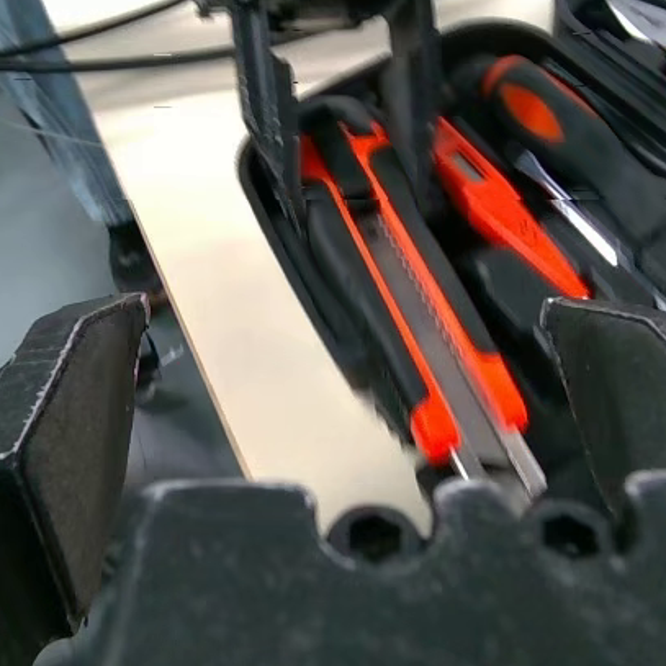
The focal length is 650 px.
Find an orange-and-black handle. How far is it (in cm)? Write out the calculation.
Location: (537, 112)
Opposite edges: (549, 168), (594, 113)
Size in the image = √((594 - 549)² + (168 - 113)²) = 71 px
Physical size ≈ 2.5 cm
Distance from the camera = focal length · physical size / size in the image = 650 · 2.5 / 71 = 22.9 cm
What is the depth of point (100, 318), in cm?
8.2
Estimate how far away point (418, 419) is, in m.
0.169
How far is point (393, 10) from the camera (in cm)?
22.3
